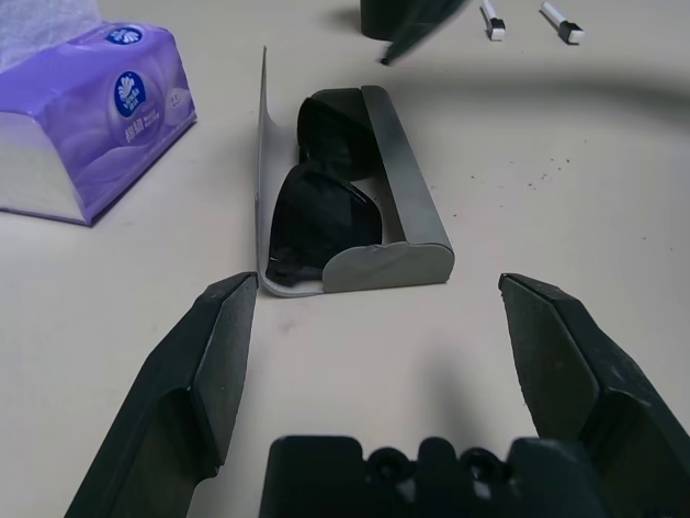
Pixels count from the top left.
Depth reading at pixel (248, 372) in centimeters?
16.4 cm
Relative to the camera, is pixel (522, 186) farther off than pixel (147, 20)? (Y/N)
N
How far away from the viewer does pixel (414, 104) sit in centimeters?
31.7 cm
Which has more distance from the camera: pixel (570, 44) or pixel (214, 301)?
pixel (570, 44)
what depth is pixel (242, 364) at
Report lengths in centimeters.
10.9 cm
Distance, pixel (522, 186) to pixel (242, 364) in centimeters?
19.6 cm
